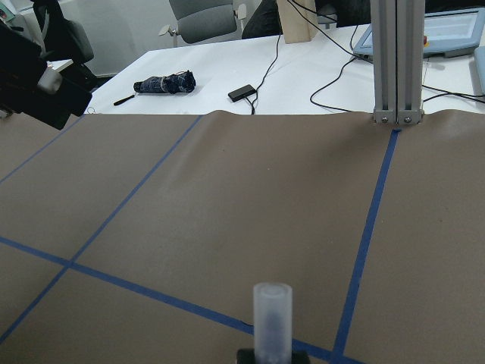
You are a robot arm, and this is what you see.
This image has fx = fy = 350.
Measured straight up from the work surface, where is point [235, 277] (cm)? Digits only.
0.0
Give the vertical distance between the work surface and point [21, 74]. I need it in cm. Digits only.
29.0
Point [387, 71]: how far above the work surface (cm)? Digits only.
9.2
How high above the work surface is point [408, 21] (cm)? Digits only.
15.8
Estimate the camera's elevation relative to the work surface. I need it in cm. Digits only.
34.6
